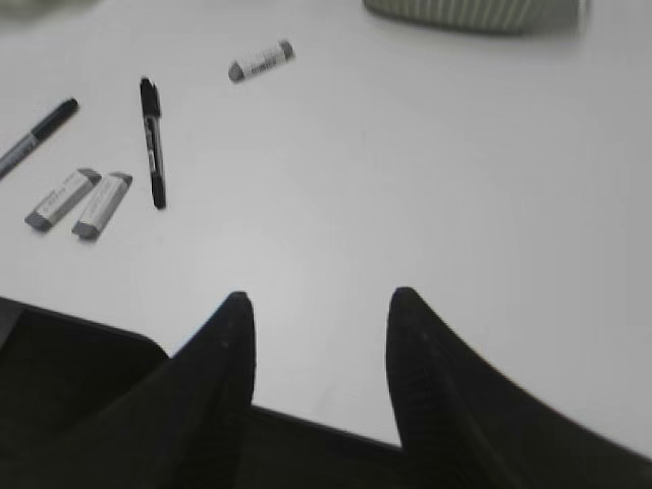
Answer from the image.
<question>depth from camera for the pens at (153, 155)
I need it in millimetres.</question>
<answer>411 millimetres.</answer>
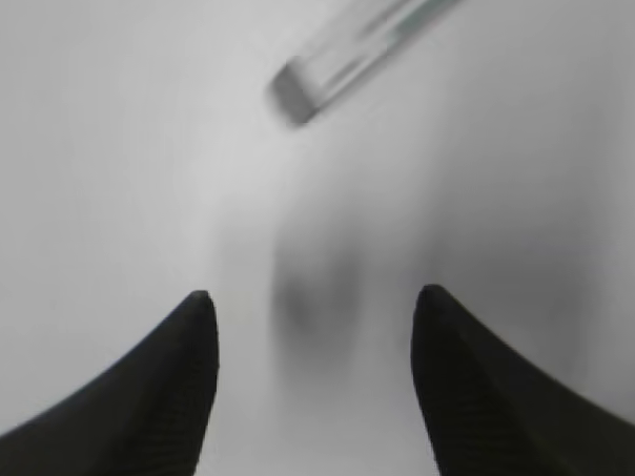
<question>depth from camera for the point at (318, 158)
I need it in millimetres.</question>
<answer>156 millimetres.</answer>
